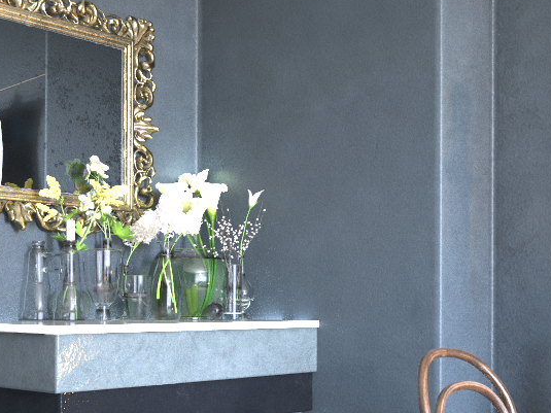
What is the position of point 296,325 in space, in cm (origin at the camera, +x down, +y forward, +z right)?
(39, 294, 7)

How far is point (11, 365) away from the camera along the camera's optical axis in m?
2.46

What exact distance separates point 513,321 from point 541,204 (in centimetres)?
38

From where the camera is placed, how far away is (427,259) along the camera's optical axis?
2742 millimetres

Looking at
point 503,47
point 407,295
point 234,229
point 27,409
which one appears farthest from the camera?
point 234,229

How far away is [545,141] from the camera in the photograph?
2831mm

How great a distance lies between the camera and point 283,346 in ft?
9.55

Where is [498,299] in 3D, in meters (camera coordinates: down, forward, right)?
(0.30, 2.89, 0.72)

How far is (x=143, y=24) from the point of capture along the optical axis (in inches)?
132

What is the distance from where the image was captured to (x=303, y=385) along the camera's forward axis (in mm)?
2989

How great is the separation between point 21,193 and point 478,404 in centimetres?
158

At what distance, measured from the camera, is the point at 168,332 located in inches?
102

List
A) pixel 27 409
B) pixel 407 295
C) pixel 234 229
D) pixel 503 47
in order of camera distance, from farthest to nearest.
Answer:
1. pixel 234 229
2. pixel 503 47
3. pixel 407 295
4. pixel 27 409

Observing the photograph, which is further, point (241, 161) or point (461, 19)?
point (241, 161)

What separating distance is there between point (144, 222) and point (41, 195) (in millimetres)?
391

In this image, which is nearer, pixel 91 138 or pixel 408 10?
pixel 408 10

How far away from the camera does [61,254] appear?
2865 mm

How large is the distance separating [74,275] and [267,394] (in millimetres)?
700

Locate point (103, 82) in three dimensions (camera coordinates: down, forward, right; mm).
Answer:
(-413, 3209, -578)

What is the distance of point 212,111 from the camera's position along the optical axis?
3.48m

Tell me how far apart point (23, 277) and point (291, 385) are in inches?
36.2

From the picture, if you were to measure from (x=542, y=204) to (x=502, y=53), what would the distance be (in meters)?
0.52
